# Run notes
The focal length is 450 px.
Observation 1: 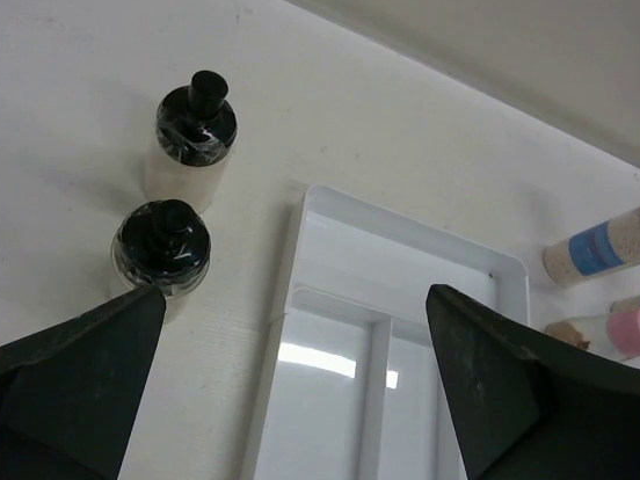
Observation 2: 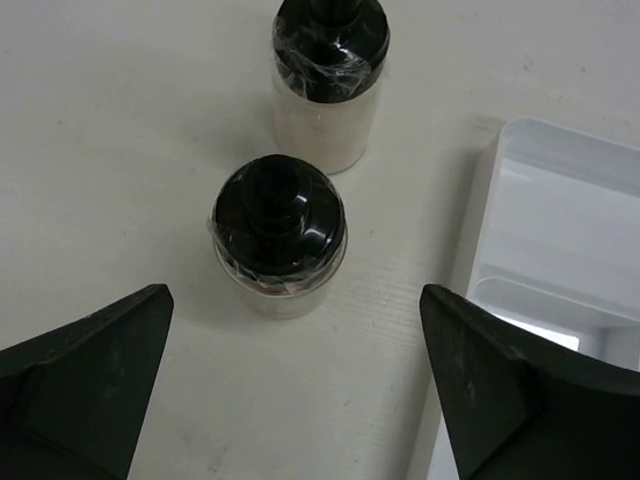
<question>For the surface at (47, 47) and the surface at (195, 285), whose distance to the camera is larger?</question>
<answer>the surface at (47, 47)</answer>
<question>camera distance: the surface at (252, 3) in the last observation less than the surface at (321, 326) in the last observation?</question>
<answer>no</answer>
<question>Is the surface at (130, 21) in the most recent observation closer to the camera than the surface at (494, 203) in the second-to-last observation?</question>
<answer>yes</answer>
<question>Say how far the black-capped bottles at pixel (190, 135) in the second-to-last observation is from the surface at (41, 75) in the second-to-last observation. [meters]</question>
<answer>0.20 m</answer>
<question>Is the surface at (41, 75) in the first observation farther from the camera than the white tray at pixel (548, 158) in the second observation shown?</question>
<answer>yes</answer>
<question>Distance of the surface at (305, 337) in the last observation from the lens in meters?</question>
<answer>0.28 m</answer>
